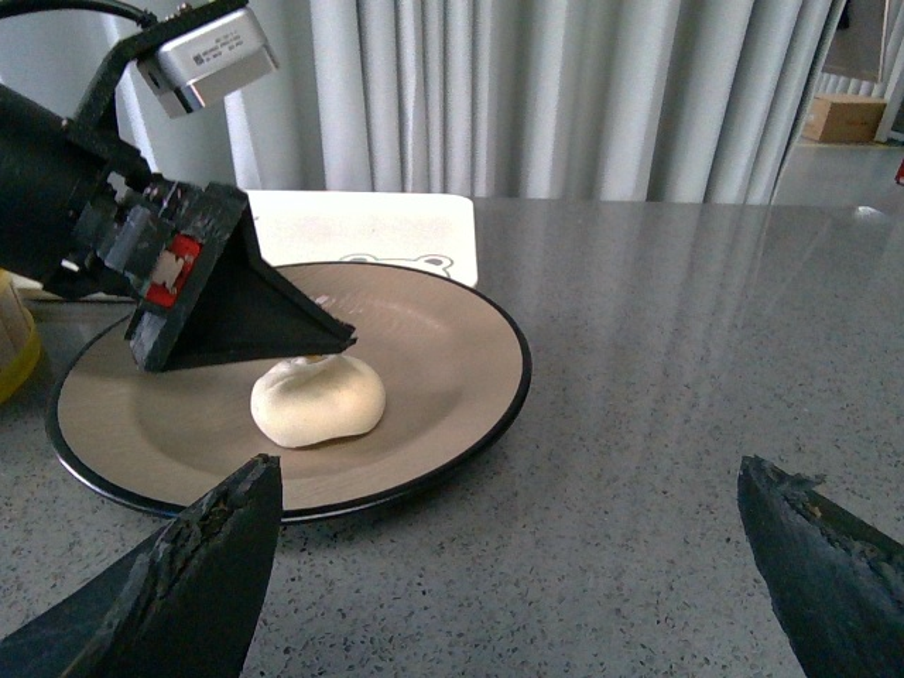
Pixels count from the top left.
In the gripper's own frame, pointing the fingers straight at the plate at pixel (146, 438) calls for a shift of 139 millimetres left and 84 millimetres down.
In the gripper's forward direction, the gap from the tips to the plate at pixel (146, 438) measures 111 millimetres.
